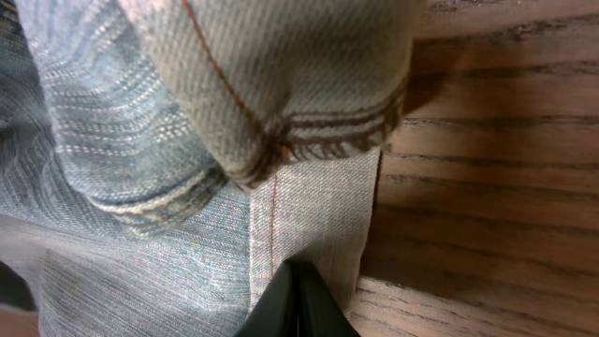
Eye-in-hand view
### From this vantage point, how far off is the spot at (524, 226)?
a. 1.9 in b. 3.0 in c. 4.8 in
b.

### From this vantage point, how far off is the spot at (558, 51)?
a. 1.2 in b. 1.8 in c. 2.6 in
c.

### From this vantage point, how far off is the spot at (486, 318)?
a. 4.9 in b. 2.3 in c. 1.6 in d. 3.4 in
d.

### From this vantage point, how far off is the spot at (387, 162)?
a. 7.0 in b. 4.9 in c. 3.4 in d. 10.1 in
c.

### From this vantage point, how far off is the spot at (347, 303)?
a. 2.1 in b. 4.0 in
b.

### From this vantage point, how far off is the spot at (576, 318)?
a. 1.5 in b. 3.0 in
b.

